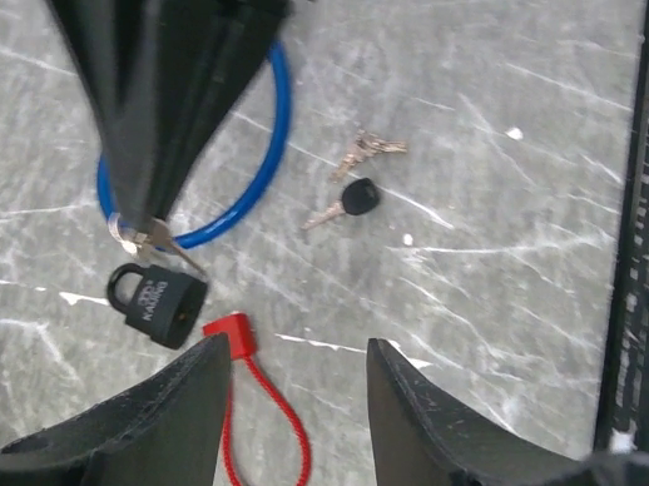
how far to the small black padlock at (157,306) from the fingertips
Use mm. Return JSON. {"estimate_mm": 286}
